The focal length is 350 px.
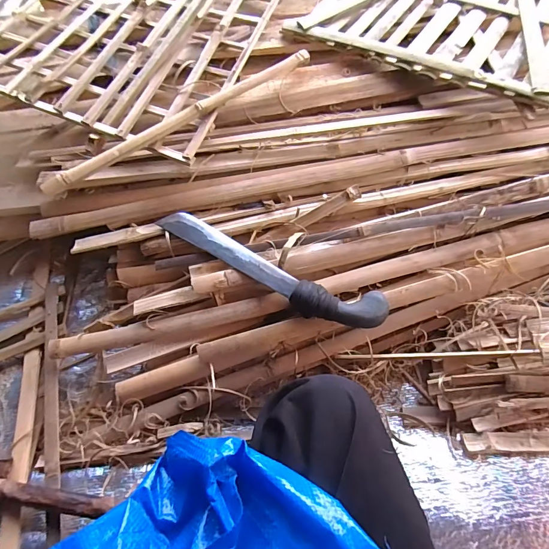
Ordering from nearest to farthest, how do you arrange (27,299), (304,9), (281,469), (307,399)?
(281,469) < (307,399) < (27,299) < (304,9)

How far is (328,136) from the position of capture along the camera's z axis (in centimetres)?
62.3

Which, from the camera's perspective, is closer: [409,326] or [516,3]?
[409,326]

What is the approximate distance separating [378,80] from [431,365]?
499mm

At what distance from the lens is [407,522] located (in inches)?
14.30

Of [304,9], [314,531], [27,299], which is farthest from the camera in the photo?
[304,9]

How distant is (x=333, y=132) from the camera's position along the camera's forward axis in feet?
2.044

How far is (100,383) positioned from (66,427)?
77 mm

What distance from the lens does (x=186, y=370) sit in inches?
21.82

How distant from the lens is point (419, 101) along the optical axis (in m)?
0.617

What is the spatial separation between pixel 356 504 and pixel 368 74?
0.663 m

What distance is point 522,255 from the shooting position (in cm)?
53.8

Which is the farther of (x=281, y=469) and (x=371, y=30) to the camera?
(x=371, y=30)

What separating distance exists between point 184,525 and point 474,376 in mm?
420

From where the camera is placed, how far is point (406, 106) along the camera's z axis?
62.4 centimetres

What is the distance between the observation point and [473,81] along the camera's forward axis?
57.0 centimetres

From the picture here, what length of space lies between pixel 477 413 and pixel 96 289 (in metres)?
0.685

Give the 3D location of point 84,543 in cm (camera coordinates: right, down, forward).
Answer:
(-19.9, 28.1, 36.7)

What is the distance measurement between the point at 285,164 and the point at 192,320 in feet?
1.017

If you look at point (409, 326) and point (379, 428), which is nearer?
point (379, 428)

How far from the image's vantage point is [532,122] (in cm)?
60.5

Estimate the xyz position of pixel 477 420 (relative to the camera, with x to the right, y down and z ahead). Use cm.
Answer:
(29.2, 21.0, 50.5)

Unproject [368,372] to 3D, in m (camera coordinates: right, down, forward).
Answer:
(0.150, 0.156, 0.559)
